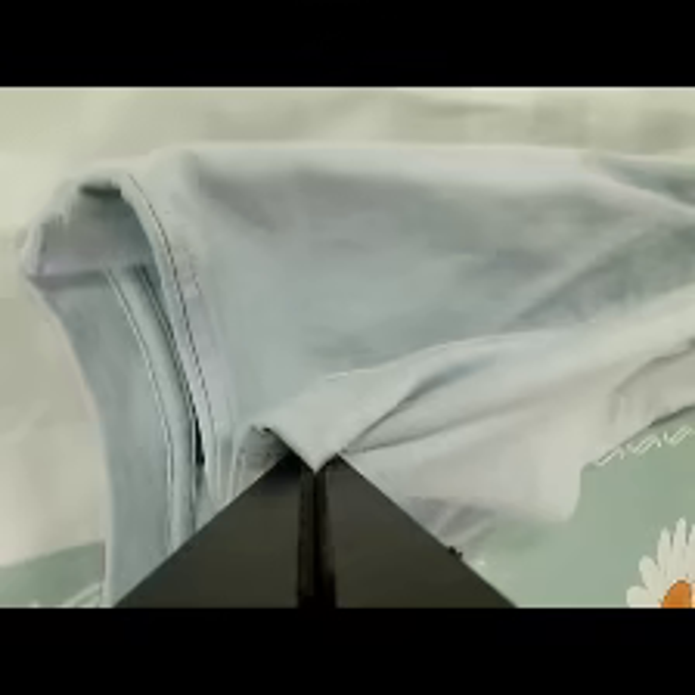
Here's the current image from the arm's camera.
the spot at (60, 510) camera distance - 0.23 m
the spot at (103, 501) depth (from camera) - 0.23 m
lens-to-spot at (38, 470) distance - 0.22 m
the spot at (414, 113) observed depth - 0.28 m
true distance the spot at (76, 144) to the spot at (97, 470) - 0.10 m
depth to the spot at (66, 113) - 0.21 m
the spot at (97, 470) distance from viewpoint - 0.23 m
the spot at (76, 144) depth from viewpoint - 0.21 m
